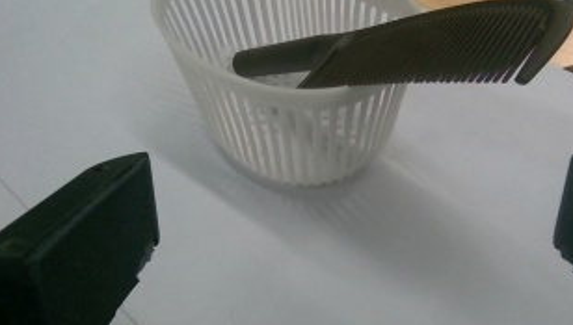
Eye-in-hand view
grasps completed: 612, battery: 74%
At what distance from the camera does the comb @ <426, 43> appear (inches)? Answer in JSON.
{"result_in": 5.7}
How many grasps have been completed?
612 grasps have been completed.
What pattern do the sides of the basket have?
Narrow vertical slats with gaps
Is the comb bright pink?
No, the comb is a dark grey-brown colour.
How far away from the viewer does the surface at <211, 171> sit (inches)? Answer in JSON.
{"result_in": 10.1}
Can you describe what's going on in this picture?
A white plastic basket stands on a white surface, with a dark comb resting across its rim. The handle end of the comb is inside the basket, and the toothed end sticks out to the right. Dark gripper fingers show at the left and right edges of the view.
